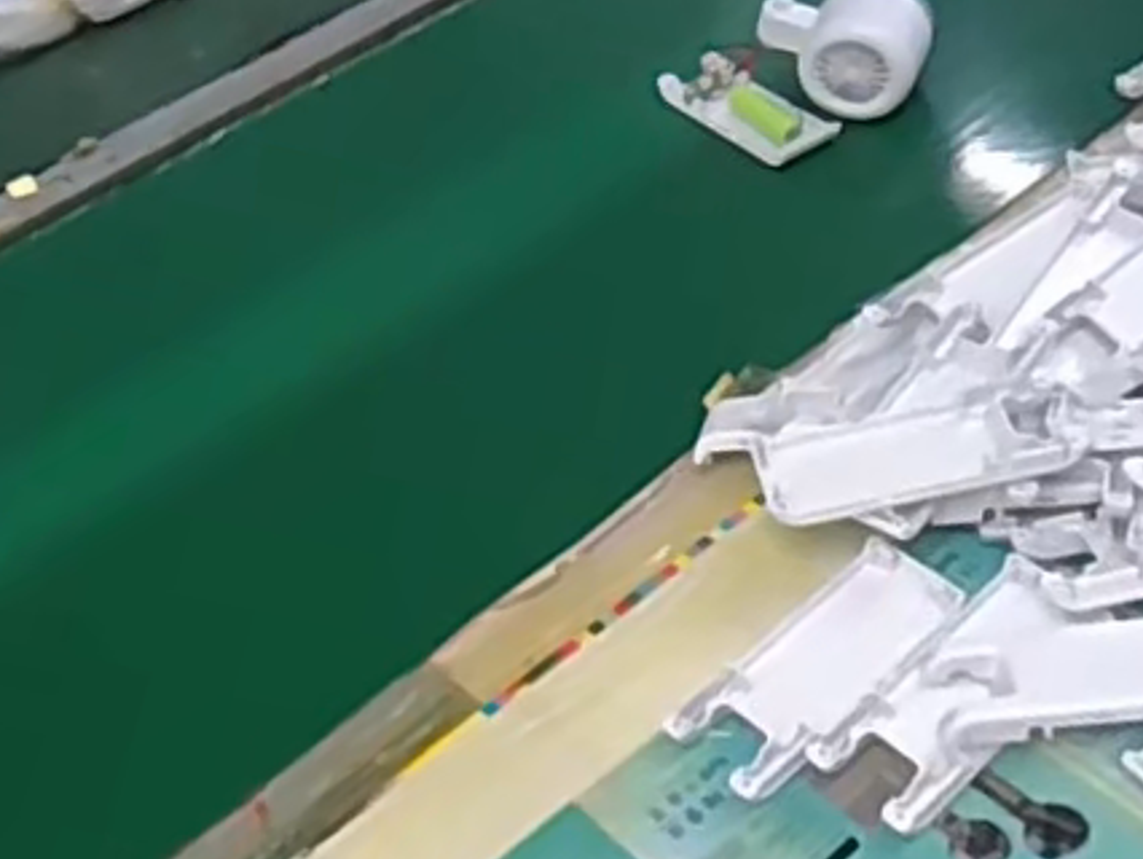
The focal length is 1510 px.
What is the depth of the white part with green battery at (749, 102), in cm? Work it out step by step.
Edge pixels: (665, 72), (803, 157)
Actual span ~ 8.4 cm
Span in pixels = sqrt((803 - 665)**2 + (157 - 72)**2) = 162 px
Distance from the camera = focal length * actual span / span in pixels = 1510 * 8.4 / 162 = 78.3 cm
